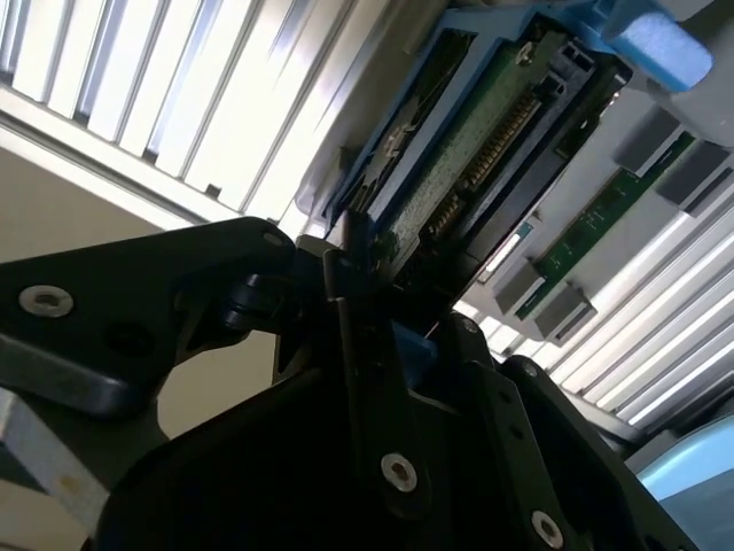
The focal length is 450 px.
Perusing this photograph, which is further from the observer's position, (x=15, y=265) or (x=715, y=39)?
(x=715, y=39)

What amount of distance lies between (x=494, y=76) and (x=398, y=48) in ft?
0.434

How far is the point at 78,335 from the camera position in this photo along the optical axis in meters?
0.062

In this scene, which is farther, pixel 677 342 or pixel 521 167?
pixel 677 342

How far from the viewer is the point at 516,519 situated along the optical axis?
6.4 cm

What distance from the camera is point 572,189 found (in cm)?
27.1

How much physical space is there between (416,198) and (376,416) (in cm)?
7.8

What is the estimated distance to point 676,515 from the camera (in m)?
0.387

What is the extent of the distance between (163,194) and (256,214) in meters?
0.058

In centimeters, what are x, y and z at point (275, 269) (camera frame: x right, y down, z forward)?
(-2.1, -0.2, 10.1)

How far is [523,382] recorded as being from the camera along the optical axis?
10.6 centimetres

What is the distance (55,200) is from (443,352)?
0.914 feet

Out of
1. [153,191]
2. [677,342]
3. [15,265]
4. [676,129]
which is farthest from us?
[677,342]

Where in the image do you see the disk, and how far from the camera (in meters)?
(459, 148), 0.122 meters

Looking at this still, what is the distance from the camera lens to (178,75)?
244mm

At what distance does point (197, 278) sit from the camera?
8.4cm

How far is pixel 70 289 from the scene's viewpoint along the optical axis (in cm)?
6.8

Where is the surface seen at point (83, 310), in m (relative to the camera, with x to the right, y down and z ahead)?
(-0.042, 0.005, 0.066)
